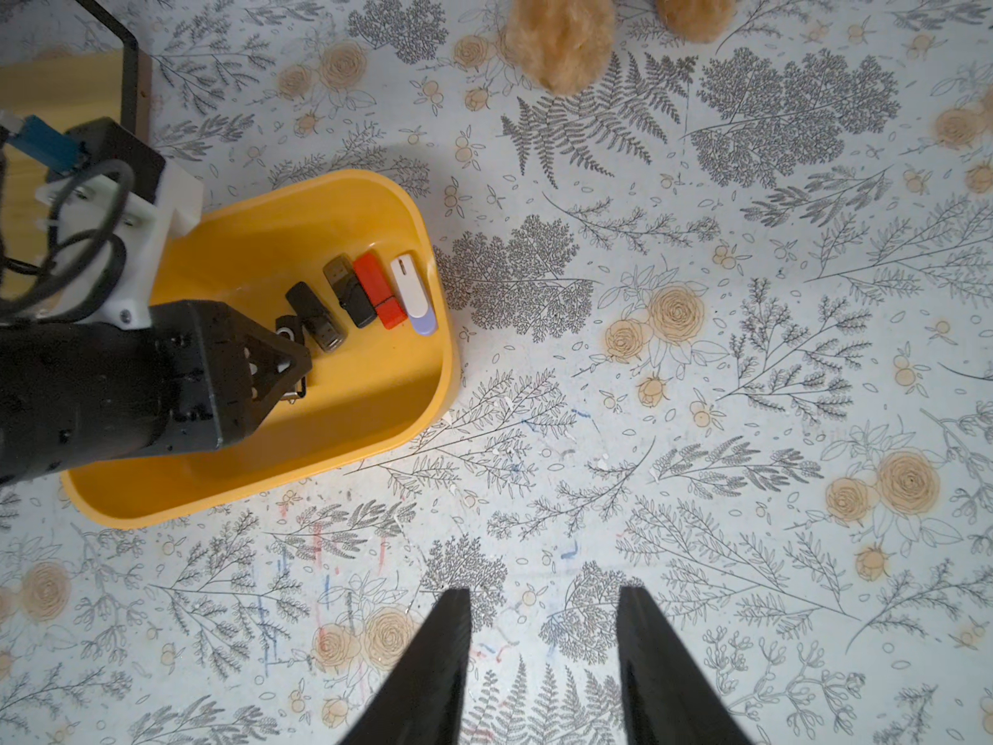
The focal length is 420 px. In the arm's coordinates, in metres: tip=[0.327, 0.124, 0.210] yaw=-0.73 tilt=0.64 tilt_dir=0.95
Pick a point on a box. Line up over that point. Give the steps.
Box: pixel (365, 412)
Going straight down, the gripper lands at: (568, 502)
Error right in the image ≈ -0.147 m
Error up in the image ≈ 0.056 m
Image right, in the arm's axes = (cos(yaw), sin(yaw)) = (cos(-0.73), sin(-0.73)) = (0.745, -0.667)
Image up, in the arm's axes = (-sin(yaw), cos(yaw)) = (0.667, 0.745)
Move = error right · image right + error up · image up = -0.147 · (0.745, -0.667) + 0.056 · (0.667, 0.745) = (-0.072, 0.140) m
New position = tip + move = (0.327, 0.124) + (-0.072, 0.140) = (0.255, 0.264) m
Distance to move = √((-0.072)² + 0.140²) = 0.157 m
Already lined up (within 0.02 m)? 0.157 ≥ 0.02, so no
